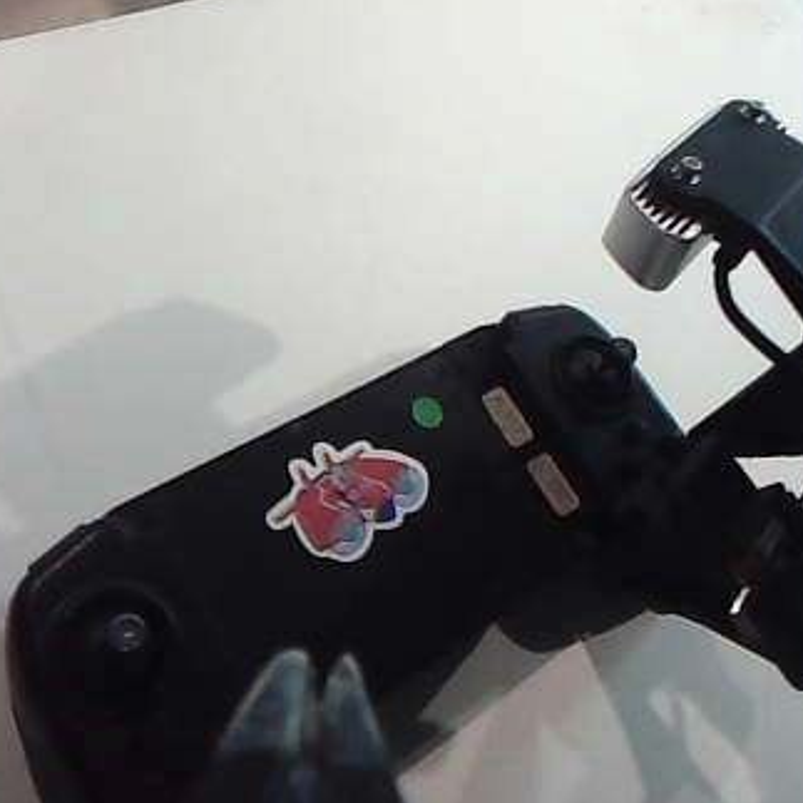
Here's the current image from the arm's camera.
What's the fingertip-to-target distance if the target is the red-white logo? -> Approximately 0.240 m.
